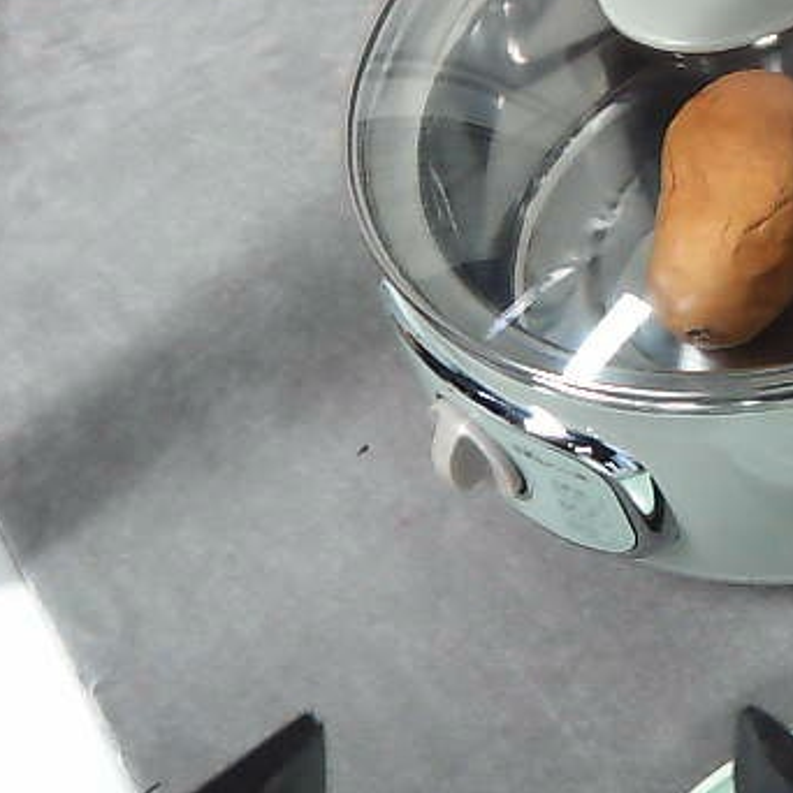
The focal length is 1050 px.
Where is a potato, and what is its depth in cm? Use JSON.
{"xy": [740, 219], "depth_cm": 31.7}
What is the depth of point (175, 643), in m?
0.433
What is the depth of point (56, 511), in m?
0.483
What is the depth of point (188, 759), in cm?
40.7
